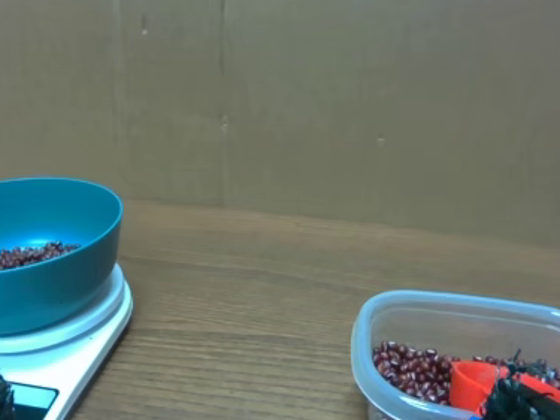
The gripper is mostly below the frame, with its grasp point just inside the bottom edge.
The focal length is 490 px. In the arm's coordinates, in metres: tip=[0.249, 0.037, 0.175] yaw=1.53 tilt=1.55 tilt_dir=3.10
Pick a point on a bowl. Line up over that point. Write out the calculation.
Bowl: at (11, 212)
Where the gripper would land: below the image
Error right in the image ~ -0.214 m
Error up in the image ~ 0.325 m
Image right, in the arm's axes = (cos(yaw), sin(yaw)) = (cos(1.53), sin(1.53)) = (0.041, 0.999)
Image up, in the arm's axes = (-sin(yaw), cos(yaw)) = (-0.999, 0.041)
Move = error right * image right + error up * image up = -0.214 * (0.041, 0.999) + 0.325 * (-0.999, 0.041) = (-0.333, -0.200) m
Goal = tip + move = (0.249, 0.037) + (-0.333, -0.200) = (-0.084, -0.163) m
Length of the move = sqrt((-0.333)**2 + (-0.200)**2) = 0.388 m
Already lined up (within 0.02 m)? 0.388 >= 0.02, so no
